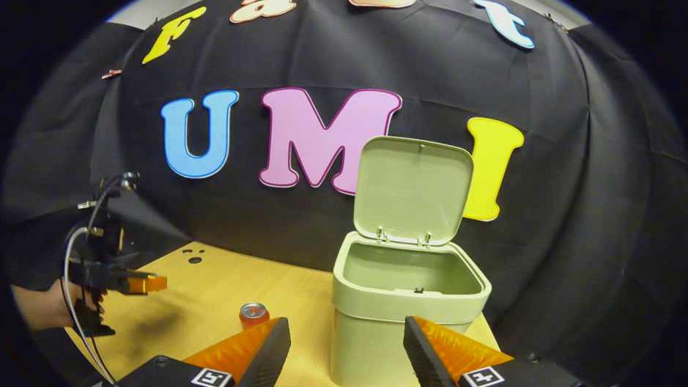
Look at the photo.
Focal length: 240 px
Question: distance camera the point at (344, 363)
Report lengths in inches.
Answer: 10.5

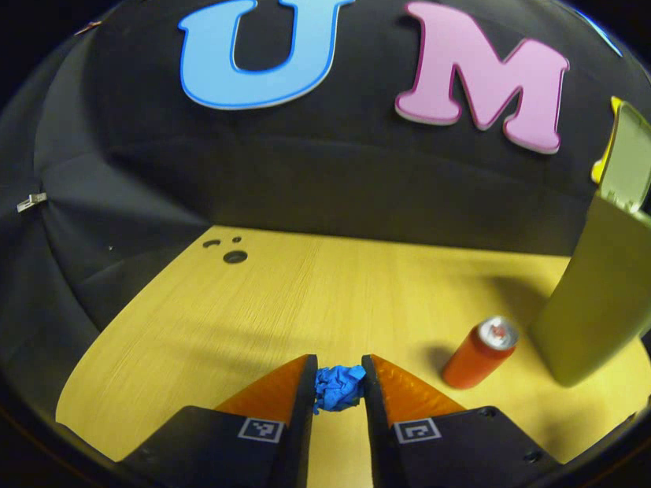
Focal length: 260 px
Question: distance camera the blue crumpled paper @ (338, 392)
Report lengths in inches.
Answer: 4.4

